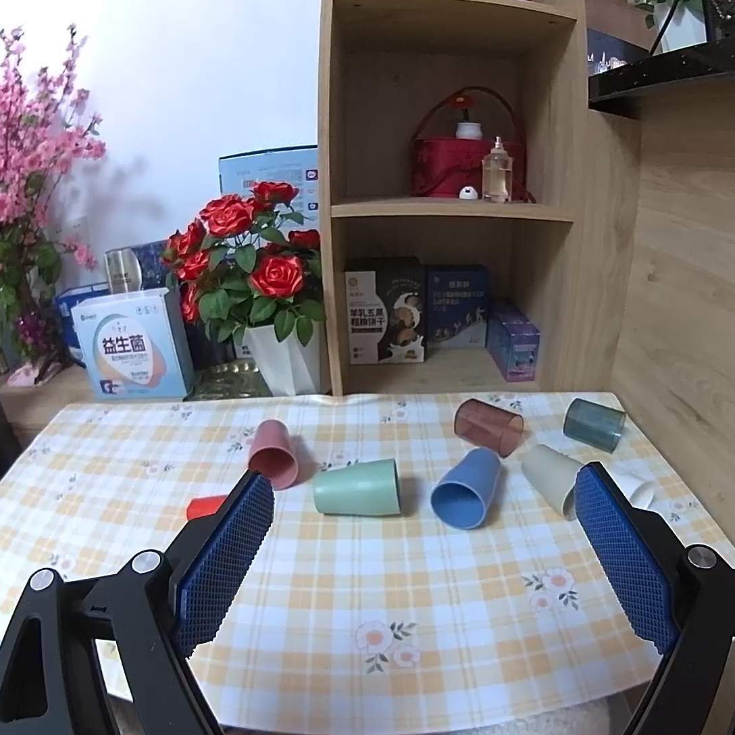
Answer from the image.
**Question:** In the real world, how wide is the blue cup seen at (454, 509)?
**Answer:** about 64 mm

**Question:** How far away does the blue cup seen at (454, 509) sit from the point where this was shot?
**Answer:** about 507 mm

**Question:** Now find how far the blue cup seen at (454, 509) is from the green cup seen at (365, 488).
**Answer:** about 118 mm

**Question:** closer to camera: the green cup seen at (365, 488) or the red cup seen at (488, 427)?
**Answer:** the green cup

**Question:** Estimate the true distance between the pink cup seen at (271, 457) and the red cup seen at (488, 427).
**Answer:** about 324 mm

